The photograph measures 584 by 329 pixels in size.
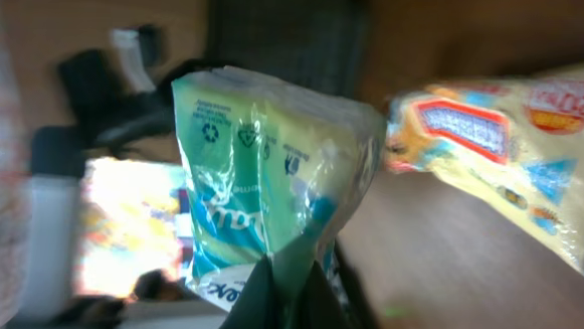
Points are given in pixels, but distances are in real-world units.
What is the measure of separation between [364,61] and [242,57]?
0.717 ft

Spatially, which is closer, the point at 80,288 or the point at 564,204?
the point at 564,204

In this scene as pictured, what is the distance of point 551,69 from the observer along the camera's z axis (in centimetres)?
25.5

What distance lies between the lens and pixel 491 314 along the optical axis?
0.296 m

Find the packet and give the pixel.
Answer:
(260, 180)

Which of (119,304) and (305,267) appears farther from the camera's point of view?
(119,304)

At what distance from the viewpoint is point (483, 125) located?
25.0cm

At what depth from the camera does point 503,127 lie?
0.765 ft

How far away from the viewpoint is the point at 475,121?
25.6cm

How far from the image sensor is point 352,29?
0.587 m

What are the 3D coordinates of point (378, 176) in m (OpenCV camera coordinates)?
(0.136, 0.019, 0.515)

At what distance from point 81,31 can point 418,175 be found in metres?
0.786

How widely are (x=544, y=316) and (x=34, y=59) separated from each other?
3.260 feet

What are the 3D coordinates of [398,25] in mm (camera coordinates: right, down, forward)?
(158, -206, 480)

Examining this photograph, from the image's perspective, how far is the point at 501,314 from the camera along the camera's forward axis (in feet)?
0.943

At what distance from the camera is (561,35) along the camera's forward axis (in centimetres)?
24.9

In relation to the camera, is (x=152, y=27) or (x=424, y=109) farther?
(x=152, y=27)

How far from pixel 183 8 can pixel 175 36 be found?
0.068m
